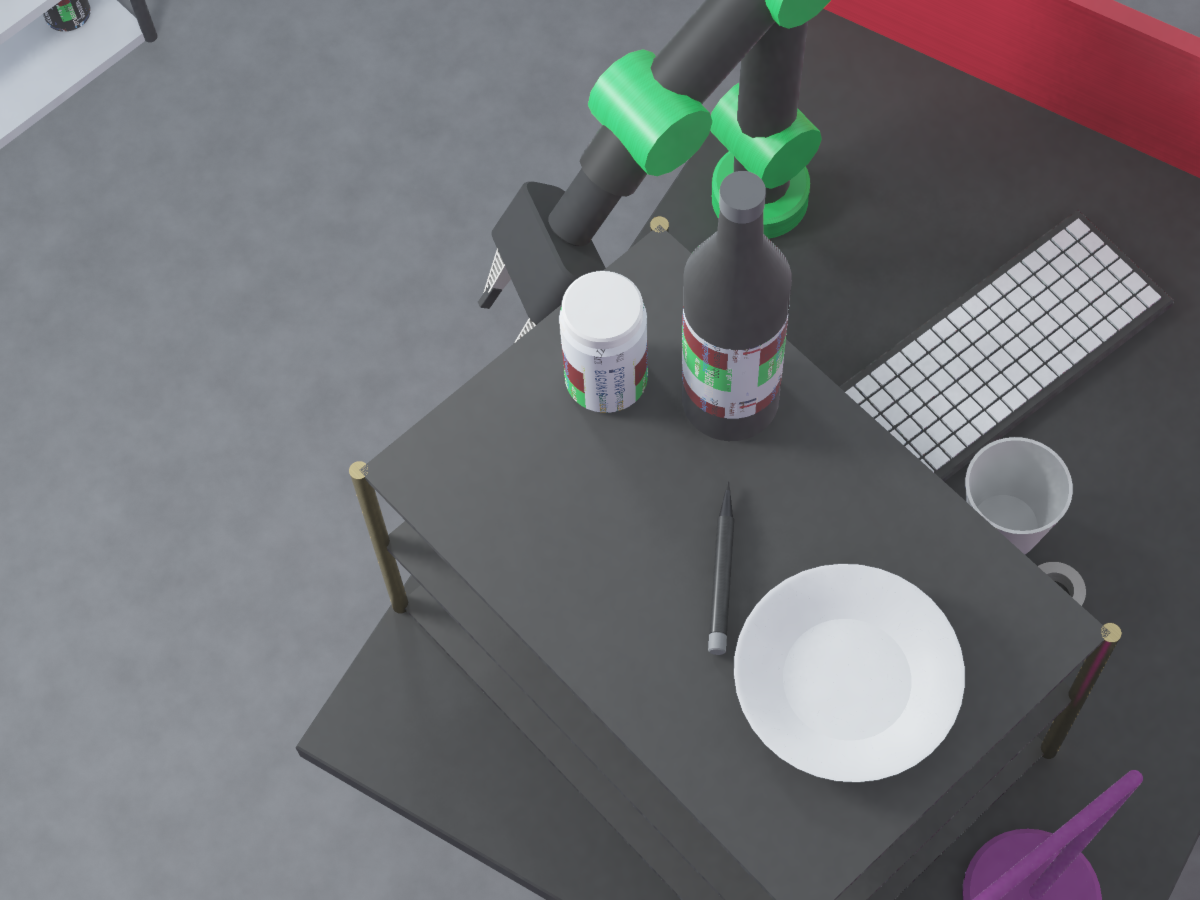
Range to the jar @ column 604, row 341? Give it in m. 1.56m
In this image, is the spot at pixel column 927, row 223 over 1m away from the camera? Yes
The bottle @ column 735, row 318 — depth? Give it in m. 1.48m
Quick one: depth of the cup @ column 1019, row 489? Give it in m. 1.93m
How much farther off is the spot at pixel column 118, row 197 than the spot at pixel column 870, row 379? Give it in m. 0.90m
